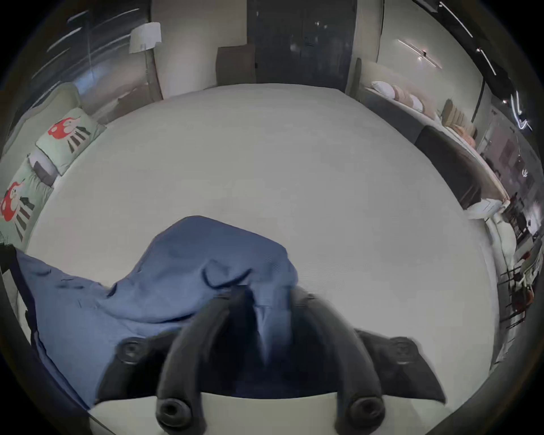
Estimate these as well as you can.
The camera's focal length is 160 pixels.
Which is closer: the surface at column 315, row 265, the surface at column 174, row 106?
The surface at column 315, row 265
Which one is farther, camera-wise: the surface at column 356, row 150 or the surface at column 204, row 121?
The surface at column 204, row 121
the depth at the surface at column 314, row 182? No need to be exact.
About 19 cm
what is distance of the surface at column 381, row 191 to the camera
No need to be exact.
About 19 cm
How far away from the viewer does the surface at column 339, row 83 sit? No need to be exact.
About 172 cm
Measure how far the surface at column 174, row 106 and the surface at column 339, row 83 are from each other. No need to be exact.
About 244 cm
